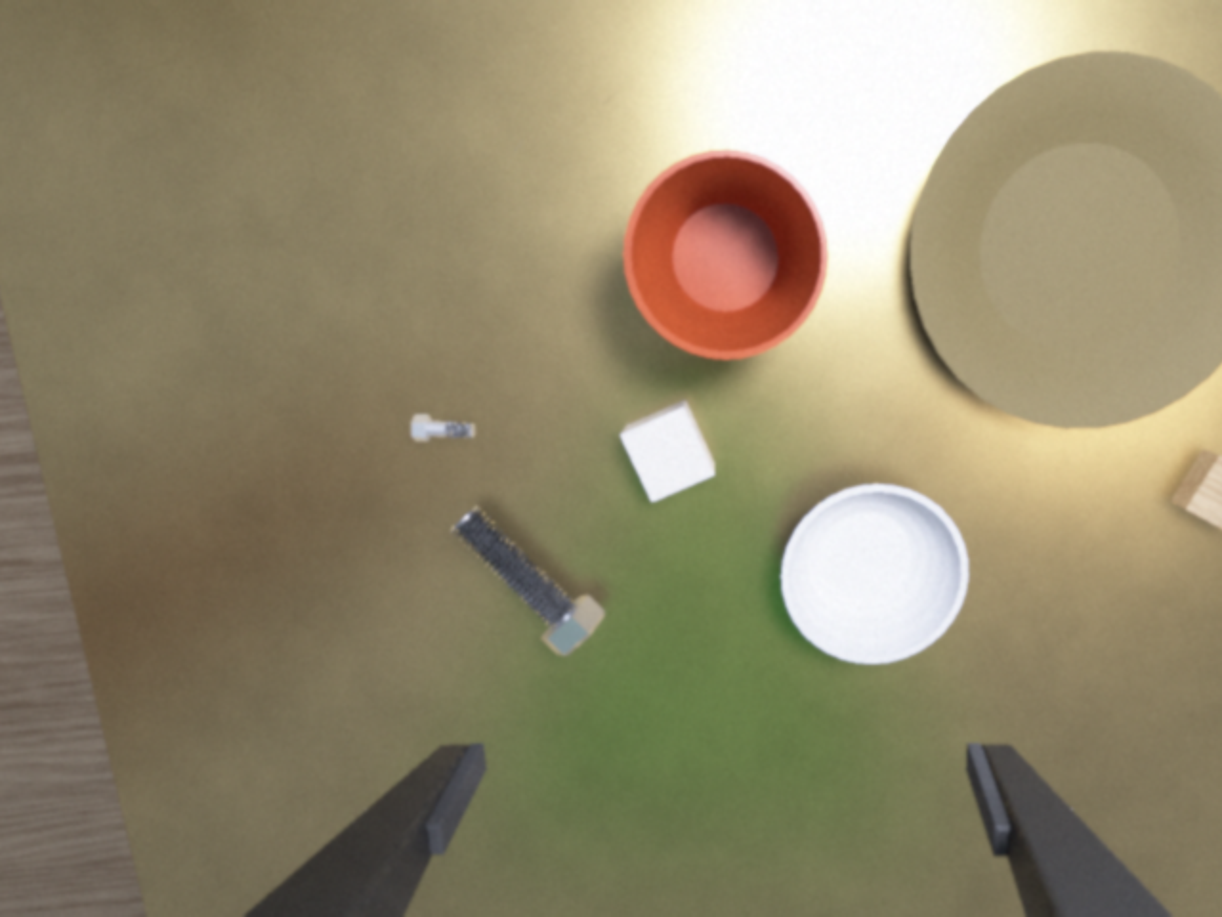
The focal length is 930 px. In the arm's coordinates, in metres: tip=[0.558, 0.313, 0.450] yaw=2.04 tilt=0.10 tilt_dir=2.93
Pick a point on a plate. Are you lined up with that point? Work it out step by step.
Plate: at (1093, 239)
Spot straight below the gripper: (720, 412)
Offset right in the image ≈ 0.195 m
Offset up in the image ≈ 0.086 m
Image right, in the arm's axes = (cos(yaw), sin(yaw)) = (cos(2.04), sin(2.04)) = (-0.452, 0.892)
Image up, in the arm's axes = (-sin(yaw), cos(yaw)) = (-0.892, -0.452)
Move = offset right · image right + offset up · image up = 0.195 · (-0.452, 0.892) + 0.086 · (-0.892, -0.452) = (-0.165, 0.135) m
Goal = tip + move = (0.558, 0.313) + (-0.165, 0.135) = (0.393, 0.448) m
Distance to move = √((-0.165)² + 0.135²) = 0.213 m
Lined up (within 0.02 m)? 0.213 ≥ 0.02, so no
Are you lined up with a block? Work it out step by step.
Block: at (669, 451)
Spot straight below the gripper: (720, 412)
Offset right in the image ≈ -0.027 m
Offset up in the image ≈ -0.016 m
Image right, in the arm's axes = (cos(yaw), sin(yaw)) = (cos(2.04), sin(2.04)) = (-0.452, 0.892)
Image up, in the arm's axes = (-sin(yaw), cos(yaw)) = (-0.892, -0.452)
Move = offset right · image right + offset up · image up = -0.027 · (-0.452, 0.892) + (-0.016) · (-0.892, -0.452) = (0.026, -0.017) m
Goal = tip + move = (0.558, 0.313) + (0.026, -0.017) = (0.584, 0.296) m
Distance to move = √(0.026² + (-0.017)²) = 0.031 m
Lined up (within 0.02 m)? 0.031 ≥ 0.02, so no
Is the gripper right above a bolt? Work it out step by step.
Bolt: at (533, 585)
Spot straight below the gripper: (720, 412)
Offset right in the image ≈ -0.102 m
Offset up in the image ≈ -0.087 m
Image right, in the arm's axes = (cos(yaw), sin(yaw)) = (cos(2.04), sin(2.04)) = (-0.452, 0.892)
Image up, in the arm's axes = (-sin(yaw), cos(yaw)) = (-0.892, -0.452)
Move = offset right · image right + offset up · image up = -0.102 · (-0.452, 0.892) + (-0.087) · (-0.892, -0.452) = (0.124, -0.052) m
Goal = tip + move = (0.558, 0.313) + (0.124, -0.052) = (0.682, 0.261) m
Distance to move = √(0.124² + (-0.052)²) = 0.134 m
Lined up (within 0.02 m)? 0.134 ≥ 0.02, so no
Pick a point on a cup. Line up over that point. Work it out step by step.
Cup: at (726, 253)
Spot straight below the gripper: (720, 412)
Offset right in the image ≈ 0.005 m
Offset up in the image ≈ 0.083 m
Image right, in the arm's axes = (cos(yaw), sin(yaw)) = (cos(2.04), sin(2.04)) = (-0.452, 0.892)
Image up, in the arm's axes = (-sin(yaw), cos(yaw)) = (-0.892, -0.452)
Move = offset right · image right + offset up · image up = 0.005 · (-0.452, 0.892) + 0.083 · (-0.892, -0.452) = (-0.076, -0.033) m
Goal = tip + move = (0.558, 0.313) + (-0.076, -0.033) = (0.482, 0.280) m
Distance to move = √((-0.076)² + (-0.033)²) = 0.083 m
Lined up before the move (within 0.02 m)? 0.083 ≥ 0.02, so no
